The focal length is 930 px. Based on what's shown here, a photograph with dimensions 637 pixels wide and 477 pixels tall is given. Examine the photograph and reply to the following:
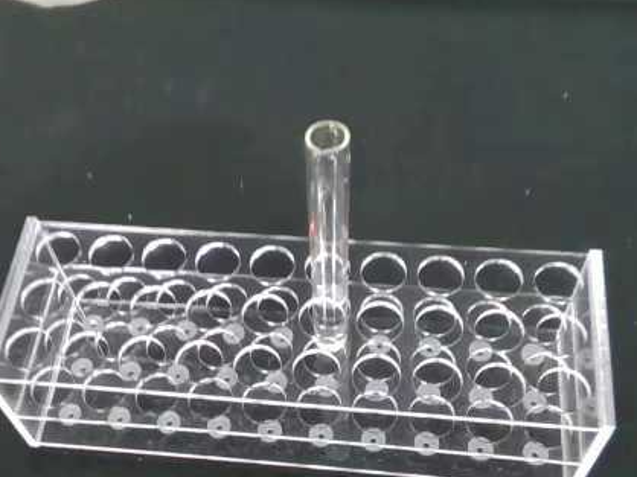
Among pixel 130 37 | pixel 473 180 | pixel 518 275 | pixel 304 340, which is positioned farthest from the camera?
pixel 130 37

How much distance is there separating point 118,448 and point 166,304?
77 millimetres

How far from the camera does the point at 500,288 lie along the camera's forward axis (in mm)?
445

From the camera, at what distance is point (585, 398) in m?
0.373

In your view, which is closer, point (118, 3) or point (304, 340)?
point (304, 340)

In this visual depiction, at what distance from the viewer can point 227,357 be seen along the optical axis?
17.62 inches

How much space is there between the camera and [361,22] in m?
0.585

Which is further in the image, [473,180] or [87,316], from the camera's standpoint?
[473,180]

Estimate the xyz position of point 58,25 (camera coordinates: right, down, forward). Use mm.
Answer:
(-164, -134, 590)

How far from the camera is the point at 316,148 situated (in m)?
0.330

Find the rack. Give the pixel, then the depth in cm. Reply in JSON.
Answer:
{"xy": [299, 368], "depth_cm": 44.4}

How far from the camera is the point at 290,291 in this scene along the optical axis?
0.448 meters

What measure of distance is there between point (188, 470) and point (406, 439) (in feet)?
0.329

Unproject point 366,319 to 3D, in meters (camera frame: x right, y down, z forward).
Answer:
(0.023, 0.040, 0.454)

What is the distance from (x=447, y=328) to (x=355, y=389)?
0.055 meters

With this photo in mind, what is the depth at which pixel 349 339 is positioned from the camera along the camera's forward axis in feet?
1.480

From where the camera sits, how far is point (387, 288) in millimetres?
432

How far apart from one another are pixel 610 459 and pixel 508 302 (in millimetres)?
83
